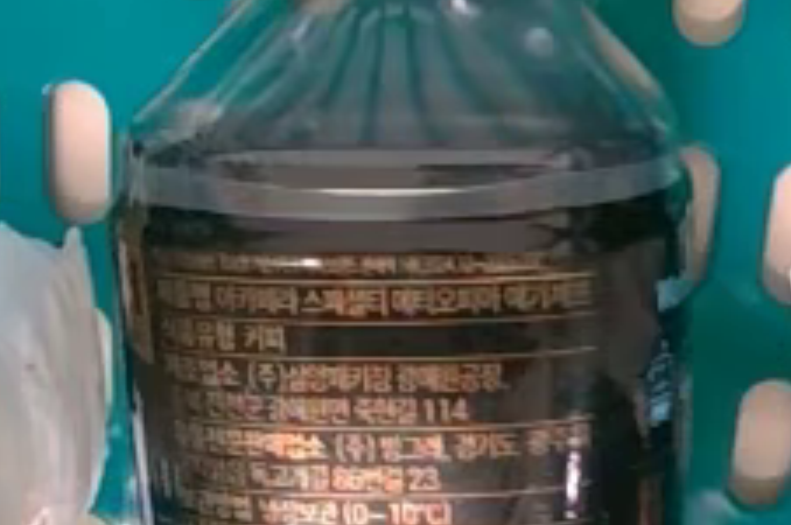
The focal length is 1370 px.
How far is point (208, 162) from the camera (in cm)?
13.7
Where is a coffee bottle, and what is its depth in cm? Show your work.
Pixel: (404, 523)
Edge pixels: (134, 402), (673, 402)
Size in pixels = 673 - 134 = 539 px
True size ≈ 5.9 cm
Distance from the camera = focal length * true size / size in pixels = 1370 * 5.9 / 539 = 15.0 cm
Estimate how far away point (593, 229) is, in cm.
13.7
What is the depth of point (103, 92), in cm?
20.3
